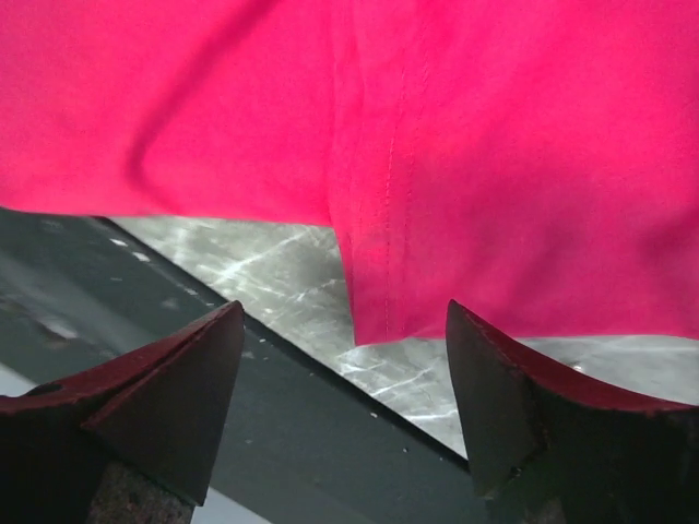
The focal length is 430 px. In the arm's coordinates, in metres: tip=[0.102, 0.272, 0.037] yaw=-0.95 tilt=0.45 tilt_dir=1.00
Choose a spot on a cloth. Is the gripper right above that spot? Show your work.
Cloth: pixel (494, 152)
Where the gripper would land: (357, 277)
Error right in the picture: about 0.047 m
Error up in the picture: about 0.051 m
Picture right, in the arm's axes = (cos(yaw), sin(yaw)) = (cos(-0.95), sin(-0.95)) = (0.582, -0.813)
Picture up, in the arm's axes = (-sin(yaw), cos(yaw)) = (0.813, 0.582)
Move = error right * picture right + error up * picture up = 0.047 * (0.582, -0.813) + 0.051 * (0.813, 0.582) = (0.069, -0.009) m
Goal = tip + move = (0.102, 0.272) + (0.069, -0.009) = (0.171, 0.263) m
Length of the move = sqrt(0.069^2 + (-0.009)^2) = 0.070 m
Lined up (within 0.02 m)? 0.070 >= 0.02, so no
